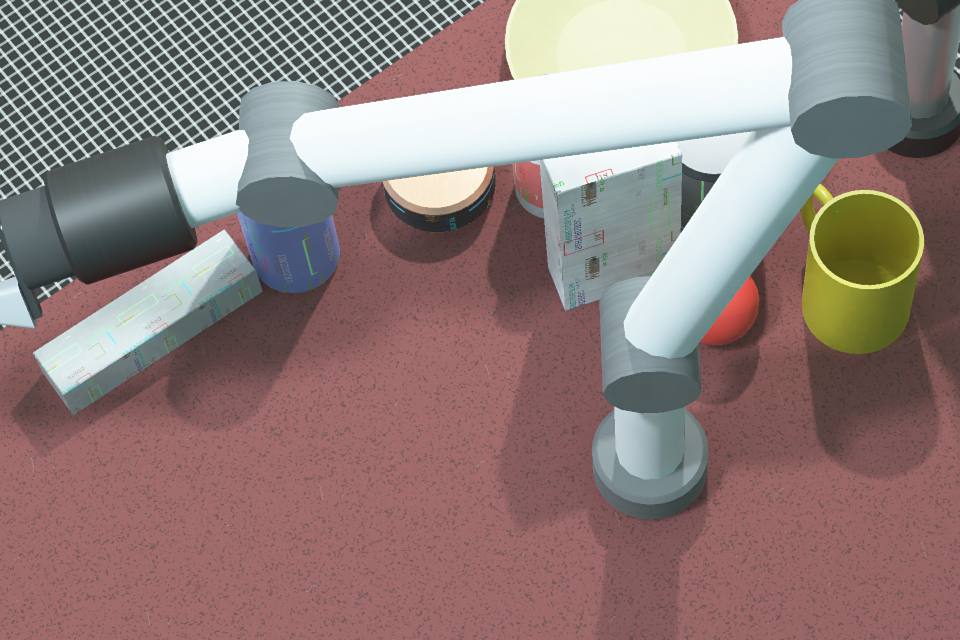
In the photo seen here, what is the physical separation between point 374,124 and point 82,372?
428 mm

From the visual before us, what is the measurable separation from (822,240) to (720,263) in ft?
1.142

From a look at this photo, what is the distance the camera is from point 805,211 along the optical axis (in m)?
1.752

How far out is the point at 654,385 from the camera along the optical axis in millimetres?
1516

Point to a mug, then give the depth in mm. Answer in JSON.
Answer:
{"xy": [860, 255], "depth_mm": 1770}

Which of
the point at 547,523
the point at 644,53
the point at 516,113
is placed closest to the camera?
the point at 516,113

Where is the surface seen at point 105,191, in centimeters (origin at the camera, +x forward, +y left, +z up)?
(143.6, 22.3, 7.6)

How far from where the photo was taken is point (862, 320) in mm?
1699

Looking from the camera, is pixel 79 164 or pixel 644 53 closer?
pixel 79 164

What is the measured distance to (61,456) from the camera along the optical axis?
174.9 centimetres

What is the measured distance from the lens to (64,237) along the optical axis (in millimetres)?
1435

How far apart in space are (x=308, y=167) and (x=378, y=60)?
1425mm

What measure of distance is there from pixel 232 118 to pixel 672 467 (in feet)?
4.185

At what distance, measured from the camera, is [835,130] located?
4.090ft

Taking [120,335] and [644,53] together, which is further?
[644,53]

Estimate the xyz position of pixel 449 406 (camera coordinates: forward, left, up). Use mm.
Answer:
(1747, 22, -63)

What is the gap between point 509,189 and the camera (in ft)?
5.993

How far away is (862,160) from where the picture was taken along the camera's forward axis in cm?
181.9
